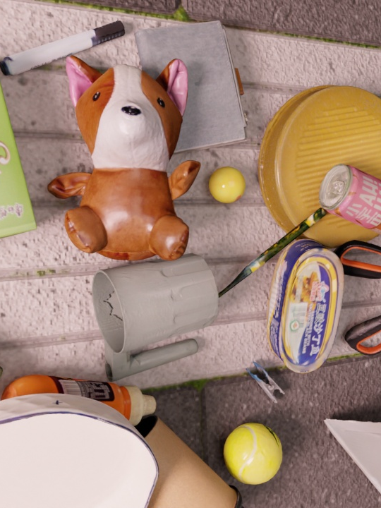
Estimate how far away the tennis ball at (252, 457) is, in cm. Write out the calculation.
Endpoints: (252, 422), (252, 485)
True span ≈ 6.9 cm
Span in the image = 485 - 422 = 63 px
Focal length ≈ 650 px
Depth = focal length · true span / span in the image = 650 · 6.9 / 63 = 71.2 cm
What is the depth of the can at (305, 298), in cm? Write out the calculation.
Endpoints: (316, 242), (292, 370)
True span ≈ 14.9 cm
Span in the image = √((316 - 292)² + (370 - 242)²) = 130 px
Depth = focal length · true span / span in the image = 650 · 14.9 / 130 = 74.5 cm
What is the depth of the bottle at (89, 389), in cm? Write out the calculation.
Endpoints: (11, 381), (155, 410)
True span ≈ 14.2 cm
Span in the image = √((155 - 11)² + (410 - 381)²) = 147 px
Depth = focal length · true span / span in the image = 650 · 14.2 / 147 = 62.8 cm
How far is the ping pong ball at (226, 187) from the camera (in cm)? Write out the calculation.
Endpoints: (208, 185), (245, 185)
True span ≈ 4.2 cm
Span in the image = 245 - 208 = 37 px
Depth = focal length · true span / span in the image = 650 · 4.2 / 37 = 73.8 cm
